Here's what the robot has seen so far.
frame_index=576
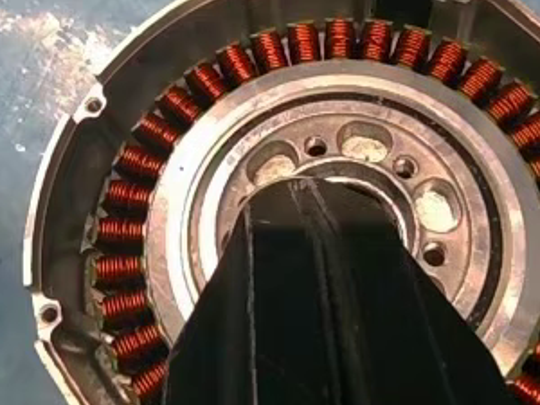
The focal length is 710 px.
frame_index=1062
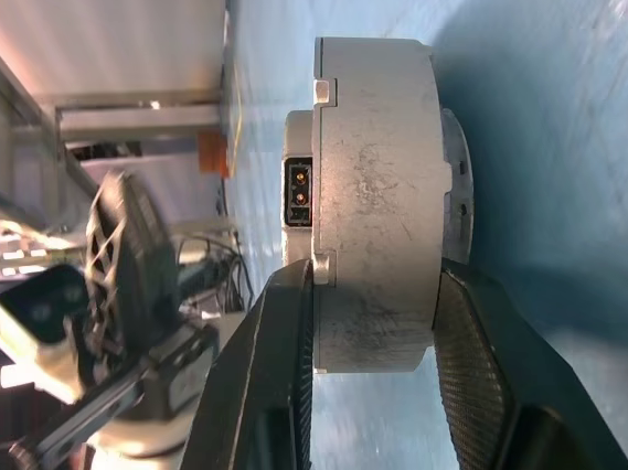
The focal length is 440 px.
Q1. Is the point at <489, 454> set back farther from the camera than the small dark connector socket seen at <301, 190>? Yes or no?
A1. No

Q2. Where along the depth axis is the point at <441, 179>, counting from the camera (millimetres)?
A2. 84

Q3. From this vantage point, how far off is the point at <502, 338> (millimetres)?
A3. 67

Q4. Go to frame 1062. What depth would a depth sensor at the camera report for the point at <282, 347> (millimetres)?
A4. 69

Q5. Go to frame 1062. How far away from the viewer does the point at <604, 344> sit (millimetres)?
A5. 83

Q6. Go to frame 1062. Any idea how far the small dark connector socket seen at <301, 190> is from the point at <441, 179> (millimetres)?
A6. 33

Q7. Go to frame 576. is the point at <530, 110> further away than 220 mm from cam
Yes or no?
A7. No

